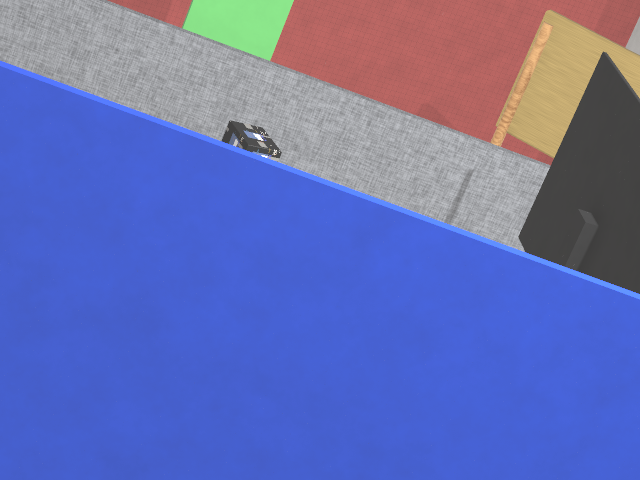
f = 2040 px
Can you tell how far the spot at pixel 301,209 is from the camera? In feet, please. Just the number.
8.8
Please tell me the depth of the spot at pixel 106,448 as seen from the camera. In feet, please. Just the number.
9.2
depth check: the spot at pixel 531,168 vs the spot at pixel 577,231, which is farther
spot at pixel 531,168
Give me the depth of the spot at pixel 570,139. In feet, please. Just the number.
11.8
Does the camera see the spot at pixel 231,136 at a greater distance than the spot at pixel 6,228?
Yes.
Could you tell me how far apart the spot at pixel 577,231 and the spot at pixel 106,448 really are? In feet, please. Just the number.
3.1
The spot at pixel 231,136 is how far from the spot at pixel 301,209? In feet, please. Just the number.
2.6
